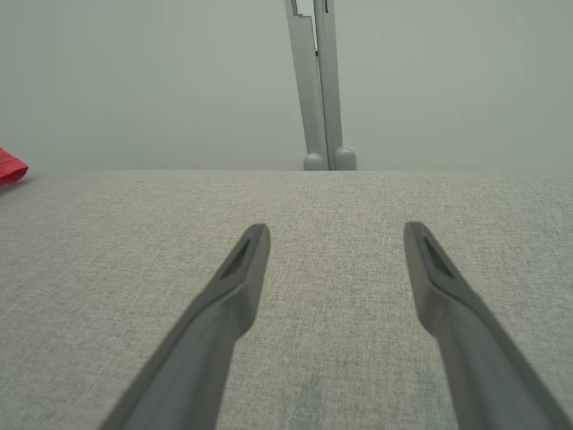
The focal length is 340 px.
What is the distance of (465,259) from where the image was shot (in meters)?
0.179

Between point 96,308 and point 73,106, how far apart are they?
64.4cm

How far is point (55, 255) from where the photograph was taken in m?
0.243

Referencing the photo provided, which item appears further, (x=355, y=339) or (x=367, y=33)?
(x=367, y=33)

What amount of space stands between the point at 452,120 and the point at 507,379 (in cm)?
56.7

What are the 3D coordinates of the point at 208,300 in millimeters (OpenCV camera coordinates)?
(-17, 19, 81)

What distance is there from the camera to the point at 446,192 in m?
0.243

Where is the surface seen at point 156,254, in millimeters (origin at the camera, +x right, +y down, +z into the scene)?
(-81, 25, 225)

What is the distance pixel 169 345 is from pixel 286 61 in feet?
1.779

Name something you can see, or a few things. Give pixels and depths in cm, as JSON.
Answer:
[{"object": "grey post", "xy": [317, 82], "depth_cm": 55.2}]

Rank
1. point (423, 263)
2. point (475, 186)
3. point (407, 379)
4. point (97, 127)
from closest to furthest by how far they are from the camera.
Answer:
point (423, 263)
point (407, 379)
point (475, 186)
point (97, 127)

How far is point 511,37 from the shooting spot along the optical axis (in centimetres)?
44.7

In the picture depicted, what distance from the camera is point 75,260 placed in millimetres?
234

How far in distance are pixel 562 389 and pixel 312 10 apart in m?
0.532

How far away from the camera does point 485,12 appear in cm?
44.0

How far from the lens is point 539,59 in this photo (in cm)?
45.2

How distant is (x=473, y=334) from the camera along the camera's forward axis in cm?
6.5

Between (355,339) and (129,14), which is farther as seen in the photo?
(129,14)
